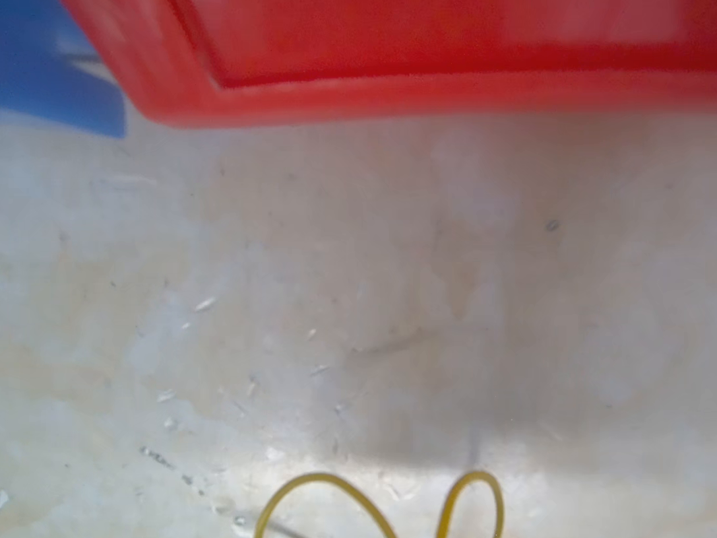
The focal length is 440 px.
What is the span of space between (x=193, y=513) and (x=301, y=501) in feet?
0.104

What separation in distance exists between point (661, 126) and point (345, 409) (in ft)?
0.324

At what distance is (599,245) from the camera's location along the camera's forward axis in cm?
10.0

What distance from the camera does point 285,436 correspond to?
12.0 cm

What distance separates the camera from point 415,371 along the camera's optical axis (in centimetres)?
11.2

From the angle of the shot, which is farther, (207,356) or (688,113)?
(207,356)

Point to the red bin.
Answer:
(415,96)

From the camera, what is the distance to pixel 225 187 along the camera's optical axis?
0.374ft

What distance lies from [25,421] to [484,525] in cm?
12.9

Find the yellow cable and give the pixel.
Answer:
(318, 477)

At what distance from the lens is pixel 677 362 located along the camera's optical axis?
100mm

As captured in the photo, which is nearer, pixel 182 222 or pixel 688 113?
pixel 688 113

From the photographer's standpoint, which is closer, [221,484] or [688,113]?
[688,113]

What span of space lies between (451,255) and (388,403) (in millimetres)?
40

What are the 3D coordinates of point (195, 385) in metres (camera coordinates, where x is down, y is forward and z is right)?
(0.030, 0.122, -0.042)

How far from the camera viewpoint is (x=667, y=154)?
0.313ft

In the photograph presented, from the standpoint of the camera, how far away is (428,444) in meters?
0.114

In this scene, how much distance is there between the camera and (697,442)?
3.98 inches

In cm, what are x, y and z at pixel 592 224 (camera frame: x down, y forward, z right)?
(-1.0, 10.0, 5.6)
